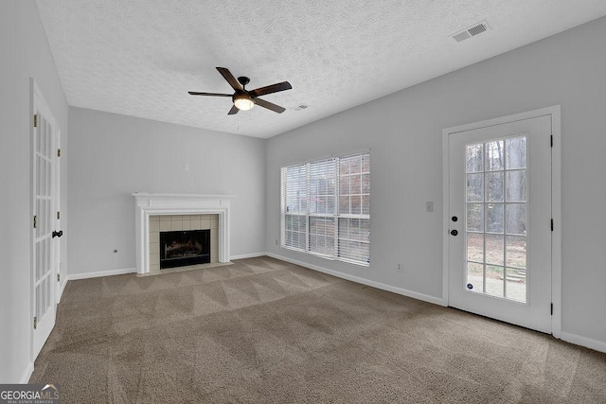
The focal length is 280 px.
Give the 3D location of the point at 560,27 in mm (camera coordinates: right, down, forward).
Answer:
(2305, -1562, 2551)

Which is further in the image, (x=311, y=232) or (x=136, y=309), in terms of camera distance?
(x=311, y=232)

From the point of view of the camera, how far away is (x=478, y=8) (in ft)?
7.55

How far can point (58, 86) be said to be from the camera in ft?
11.3

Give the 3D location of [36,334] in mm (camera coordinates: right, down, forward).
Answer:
(-2126, 1057, 2270)

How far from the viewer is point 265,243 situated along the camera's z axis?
675cm

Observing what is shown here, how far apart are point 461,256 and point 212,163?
4830mm

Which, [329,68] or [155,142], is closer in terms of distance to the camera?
[329,68]

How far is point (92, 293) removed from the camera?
3898 mm

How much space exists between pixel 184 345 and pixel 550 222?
3.54 m

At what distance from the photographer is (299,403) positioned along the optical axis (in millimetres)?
1771

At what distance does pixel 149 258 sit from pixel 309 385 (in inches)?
166

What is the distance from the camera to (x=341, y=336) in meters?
2.69

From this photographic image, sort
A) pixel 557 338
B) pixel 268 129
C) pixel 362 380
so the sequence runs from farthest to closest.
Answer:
pixel 268 129, pixel 557 338, pixel 362 380

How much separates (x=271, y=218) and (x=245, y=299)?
9.79ft

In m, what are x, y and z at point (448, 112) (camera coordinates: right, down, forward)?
(1.75, -1.08, 3.42)

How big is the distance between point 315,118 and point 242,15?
293cm

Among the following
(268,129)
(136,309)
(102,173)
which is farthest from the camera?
(268,129)

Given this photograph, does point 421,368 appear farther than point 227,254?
No

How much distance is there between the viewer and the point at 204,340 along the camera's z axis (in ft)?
8.55

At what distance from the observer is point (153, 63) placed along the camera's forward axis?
10.4 ft

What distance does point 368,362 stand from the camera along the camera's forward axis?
7.32 feet

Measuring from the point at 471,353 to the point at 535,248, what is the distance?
1244mm
